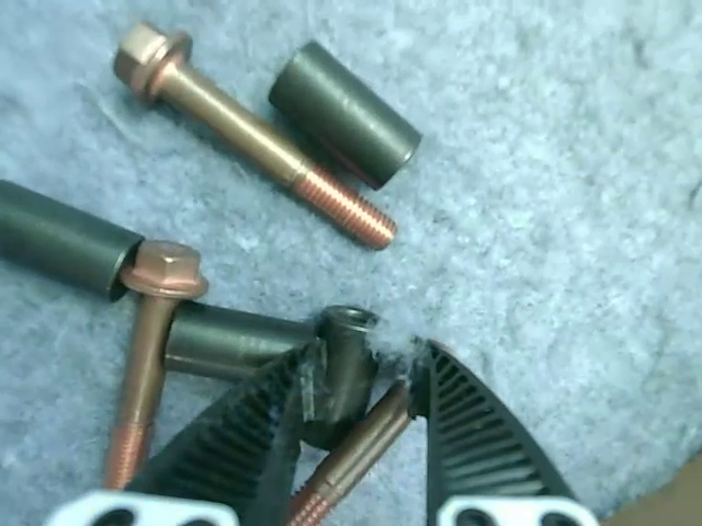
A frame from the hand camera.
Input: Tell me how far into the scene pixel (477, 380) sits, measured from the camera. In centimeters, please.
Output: Roughly 10.9 cm
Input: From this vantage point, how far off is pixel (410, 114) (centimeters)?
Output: Roughly 12.8 cm
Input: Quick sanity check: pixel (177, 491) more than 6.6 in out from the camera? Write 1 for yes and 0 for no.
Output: 0
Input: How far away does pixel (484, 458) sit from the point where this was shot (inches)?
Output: Roughly 3.4 in
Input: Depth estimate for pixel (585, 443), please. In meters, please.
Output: Roughly 0.149 m
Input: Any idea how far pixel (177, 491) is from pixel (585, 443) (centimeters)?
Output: Roughly 12.0 cm
